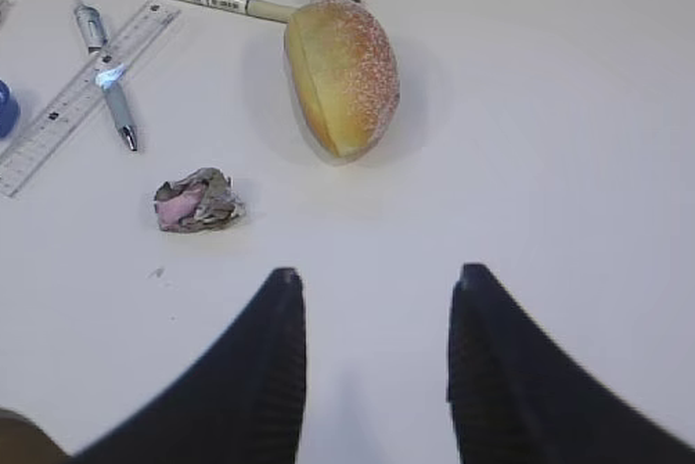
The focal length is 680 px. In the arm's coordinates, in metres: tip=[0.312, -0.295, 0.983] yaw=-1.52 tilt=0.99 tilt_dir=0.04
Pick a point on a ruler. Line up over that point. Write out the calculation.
Ruler: at (80, 94)
Going straight down, the gripper lands at: (357, 458)
Gap right in the picture ≈ -0.172 m
Gap up in the picture ≈ 0.213 m
Picture right, in the arm's axes = (cos(yaw), sin(yaw)) = (cos(-1.52), sin(-1.52)) = (0.051, -0.999)
Picture up, in the arm's axes = (-sin(yaw), cos(yaw)) = (0.999, 0.051)
Move = gap right × picture right + gap up × picture up = -0.172 × (0.051, -0.999) + 0.213 × (0.999, 0.051) = (0.204, 0.183) m
Goal = tip + move = (0.312, -0.295) + (0.204, 0.183) = (0.516, -0.112) m
Distance to move = √(0.204² + 0.183²) = 0.274 m
Already lined up (within 0.02 m)? 0.274 ≥ 0.02, so no
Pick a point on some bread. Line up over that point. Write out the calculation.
Bread: at (339, 76)
Going straight down, the gripper lands at: (357, 458)
Gap right in the picture ≈ -0.010 m
Gap up in the picture ≈ 0.186 m
Picture right, in the arm's axes = (cos(yaw), sin(yaw)) = (cos(-1.52), sin(-1.52)) = (0.051, -0.999)
Picture up, in the arm's axes = (-sin(yaw), cos(yaw)) = (0.999, 0.051)
Move = gap right × picture right + gap up × picture up = -0.010 × (0.051, -0.999) + 0.186 × (0.999, 0.051) = (0.185, 0.019) m
Goal = tip + move = (0.312, -0.295) + (0.185, 0.019) = (0.497, -0.276) m
Distance to move = √(0.185² + 0.019²) = 0.186 m
Already lined up (within 0.02 m)? 0.186 ≥ 0.02, so no
